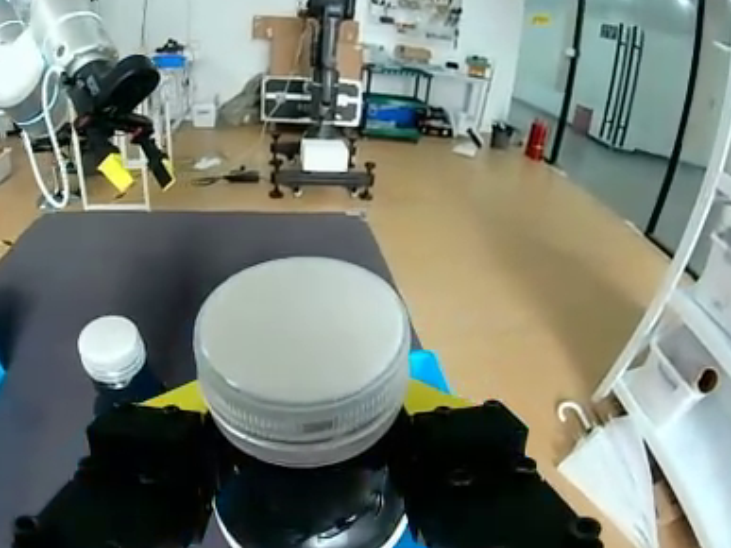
**Question:** Estimate, in the real 3D scene, the distance from the bottle seen at (x=305, y=339) to the spot at pixel (x=144, y=42). I need it in cm.
**Answer:** 443

**Question:** Estimate, in the real 3D scene, the distance from the spot at pixel (x=369, y=17) to the spot at pixel (x=240, y=424). I need it in cm.
**Answer:** 443

**Question:** Estimate, in the real 3D scene, the distance from the spot at pixel (x=238, y=208) to the spot at pixel (x=229, y=144). I need it in cm.
**Answer:** 116

**Question:** Estimate, in the real 3D scene, the distance from the spot at pixel (x=376, y=344) to the spot at pixel (x=357, y=29). I need it in cm.
**Answer:** 401

**Question:** Can you tell if the bottle seen at (x=305, y=339) is closer to the camera than the spot at pixel (x=369, y=17)?
**Answer:** yes

